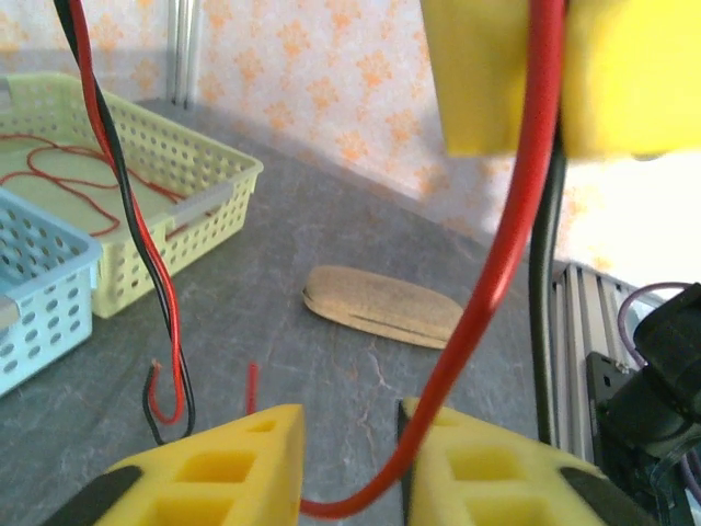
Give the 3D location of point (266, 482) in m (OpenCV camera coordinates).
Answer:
(-0.012, 0.033, 0.065)

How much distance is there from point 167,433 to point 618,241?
638mm

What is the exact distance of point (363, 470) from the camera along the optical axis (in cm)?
29.9

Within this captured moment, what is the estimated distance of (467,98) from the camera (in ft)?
0.210

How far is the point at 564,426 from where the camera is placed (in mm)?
385

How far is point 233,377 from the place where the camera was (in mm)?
331

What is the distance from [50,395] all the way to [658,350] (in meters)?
0.434

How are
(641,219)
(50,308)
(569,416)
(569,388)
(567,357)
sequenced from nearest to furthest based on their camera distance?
(50,308), (569,416), (569,388), (567,357), (641,219)

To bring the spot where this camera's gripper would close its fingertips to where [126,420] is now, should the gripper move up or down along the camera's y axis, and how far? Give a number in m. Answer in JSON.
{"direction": "down", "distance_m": 0.068}

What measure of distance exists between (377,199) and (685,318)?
41.5cm

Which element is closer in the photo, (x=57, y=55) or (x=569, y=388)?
(x=569, y=388)

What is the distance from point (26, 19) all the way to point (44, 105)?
12.2cm

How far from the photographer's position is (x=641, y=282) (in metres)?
0.639

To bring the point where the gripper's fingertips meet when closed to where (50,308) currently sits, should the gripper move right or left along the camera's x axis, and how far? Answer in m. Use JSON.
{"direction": "left", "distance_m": 0.185}

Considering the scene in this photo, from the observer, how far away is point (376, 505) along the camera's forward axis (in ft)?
0.923

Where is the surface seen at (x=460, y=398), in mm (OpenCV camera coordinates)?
(101, 118, 377)

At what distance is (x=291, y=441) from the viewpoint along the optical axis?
8.4 cm

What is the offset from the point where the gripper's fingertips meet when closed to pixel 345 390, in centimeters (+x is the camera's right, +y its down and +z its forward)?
(-0.1, 6.8, 25.7)

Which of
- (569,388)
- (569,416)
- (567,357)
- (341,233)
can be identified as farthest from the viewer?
(341,233)

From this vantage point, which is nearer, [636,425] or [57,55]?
[636,425]

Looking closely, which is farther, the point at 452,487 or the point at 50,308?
the point at 50,308

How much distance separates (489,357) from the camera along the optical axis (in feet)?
1.414

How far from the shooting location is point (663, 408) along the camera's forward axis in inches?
13.15

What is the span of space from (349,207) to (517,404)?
13.23 inches

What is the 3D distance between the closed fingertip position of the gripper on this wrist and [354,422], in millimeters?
250

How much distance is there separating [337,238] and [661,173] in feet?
1.443

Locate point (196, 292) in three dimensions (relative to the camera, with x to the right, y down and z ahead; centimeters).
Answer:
(-13.6, 2.6, 39.3)
